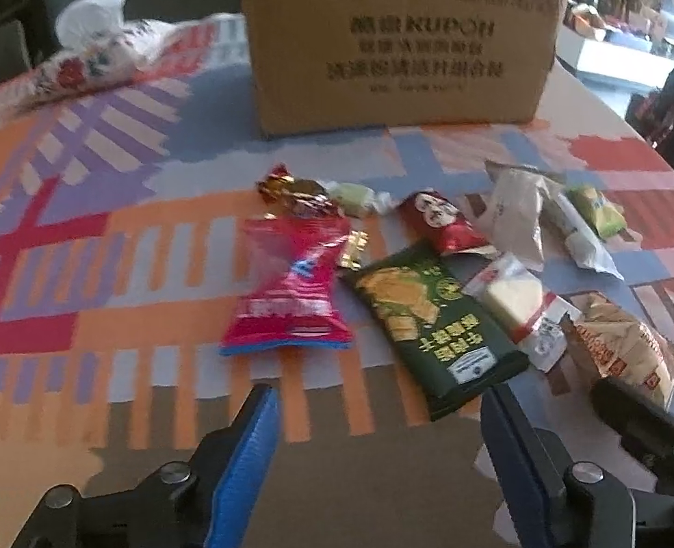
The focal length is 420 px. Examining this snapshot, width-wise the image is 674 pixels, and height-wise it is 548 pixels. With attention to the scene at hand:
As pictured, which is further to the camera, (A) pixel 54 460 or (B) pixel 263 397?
(A) pixel 54 460

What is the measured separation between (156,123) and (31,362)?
0.241 metres

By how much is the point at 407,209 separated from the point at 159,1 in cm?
69.7

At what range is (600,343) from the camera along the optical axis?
14.5 centimetres

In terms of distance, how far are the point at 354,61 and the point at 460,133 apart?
10.2 cm

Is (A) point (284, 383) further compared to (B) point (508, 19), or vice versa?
(B) point (508, 19)

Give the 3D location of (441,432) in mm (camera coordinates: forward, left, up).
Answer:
(162, -42, -66)

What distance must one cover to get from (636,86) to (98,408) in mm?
2862

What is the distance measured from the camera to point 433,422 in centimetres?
16.5

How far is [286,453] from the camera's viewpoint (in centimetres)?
16.0

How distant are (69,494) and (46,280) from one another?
212 mm

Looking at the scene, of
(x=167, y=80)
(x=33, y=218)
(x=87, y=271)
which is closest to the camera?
(x=87, y=271)

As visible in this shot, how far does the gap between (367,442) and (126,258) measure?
0.176 meters

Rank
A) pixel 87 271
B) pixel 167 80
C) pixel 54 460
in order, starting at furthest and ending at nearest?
pixel 167 80 > pixel 87 271 > pixel 54 460

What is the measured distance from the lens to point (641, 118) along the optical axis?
48.9 cm

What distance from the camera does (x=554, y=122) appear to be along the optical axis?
0.327m

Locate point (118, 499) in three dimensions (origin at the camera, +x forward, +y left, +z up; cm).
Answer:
(7.1, 4.8, -4.7)

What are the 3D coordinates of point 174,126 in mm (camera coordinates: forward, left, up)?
(336, 146, 129)

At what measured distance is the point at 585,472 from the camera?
0.220 feet

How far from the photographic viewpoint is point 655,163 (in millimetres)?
292

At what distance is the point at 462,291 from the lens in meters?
0.194

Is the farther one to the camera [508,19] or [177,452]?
[508,19]

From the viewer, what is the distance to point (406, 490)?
14.7cm
